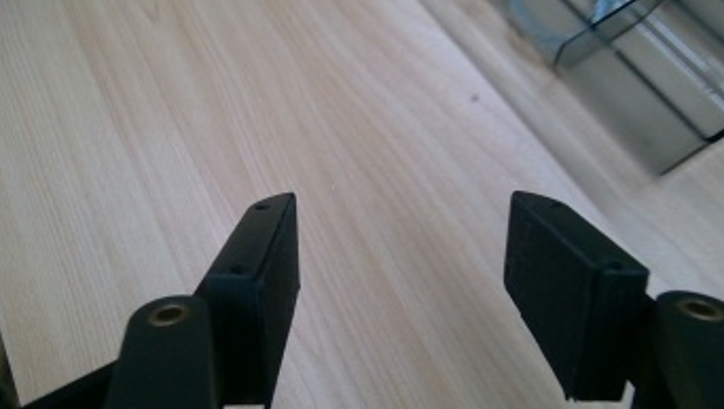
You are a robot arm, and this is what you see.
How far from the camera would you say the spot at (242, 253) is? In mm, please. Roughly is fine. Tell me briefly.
Around 81 millimetres.
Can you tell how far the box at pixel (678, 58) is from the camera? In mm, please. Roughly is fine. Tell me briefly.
About 193 millimetres.
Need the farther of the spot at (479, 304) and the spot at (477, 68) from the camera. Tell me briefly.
the spot at (477, 68)
